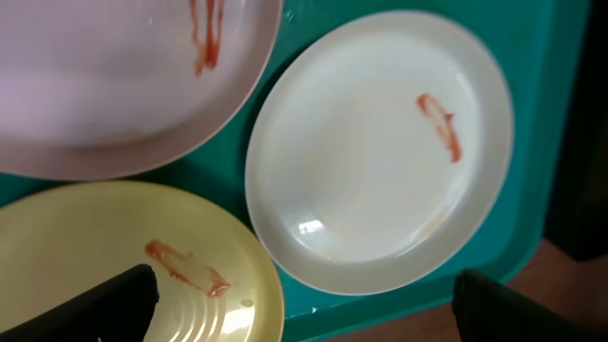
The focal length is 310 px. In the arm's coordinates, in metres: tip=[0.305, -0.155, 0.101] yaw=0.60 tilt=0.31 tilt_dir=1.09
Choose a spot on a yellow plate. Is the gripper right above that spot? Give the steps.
Yellow plate: pixel (79, 229)
Going straight down, the gripper lands at: (259, 178)
Error right in the image ~ -0.101 m
Error up in the image ~ -0.022 m
Image right, in the arm's axes = (cos(yaw), sin(yaw)) = (cos(0.60), sin(0.60)) = (0.825, 0.565)
Image up, in the arm's axes = (-sin(yaw), cos(yaw)) = (-0.565, 0.825)
Move = error right * image right + error up * image up = -0.101 * (0.825, 0.565) + (-0.022) * (-0.565, 0.825) = (-0.071, -0.075) m
Goal = tip + move = (0.305, -0.155) + (-0.071, -0.075) = (0.234, -0.230) m
Distance to move = sqrt((-0.071)**2 + (-0.075)**2) = 0.103 m
Lined up (within 0.02 m)? 0.103 >= 0.02, so no
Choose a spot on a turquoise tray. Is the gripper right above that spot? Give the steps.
Turquoise tray: pixel (530, 31)
Going straight down, the gripper lands at: (259, 178)
Error right in the image ~ 0.194 m
Error up in the image ~ 0.090 m
Image right, in the arm's axes = (cos(yaw), sin(yaw)) = (cos(0.60), sin(0.60)) = (0.825, 0.565)
Image up, in the arm's axes = (-sin(yaw), cos(yaw)) = (-0.565, 0.825)
Move = error right * image right + error up * image up = 0.194 * (0.825, 0.565) + 0.090 * (-0.565, 0.825) = (0.109, 0.184) m
Goal = tip + move = (0.305, -0.155) + (0.109, 0.184) = (0.414, 0.029) m
Distance to move = sqrt(0.109**2 + 0.184**2) = 0.214 m
Lined up (within 0.02 m)? 0.214 >= 0.02, so no
